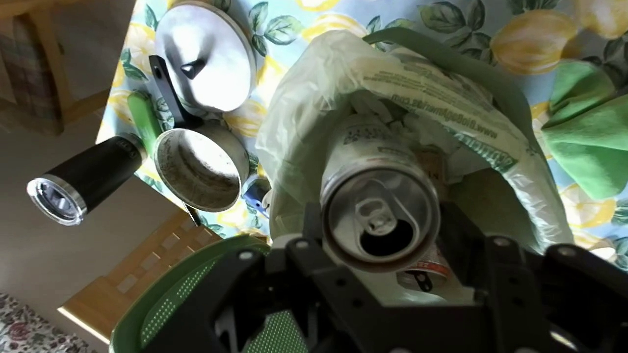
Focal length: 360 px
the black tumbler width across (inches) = 3.4
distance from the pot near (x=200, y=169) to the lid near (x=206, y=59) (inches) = 9.1
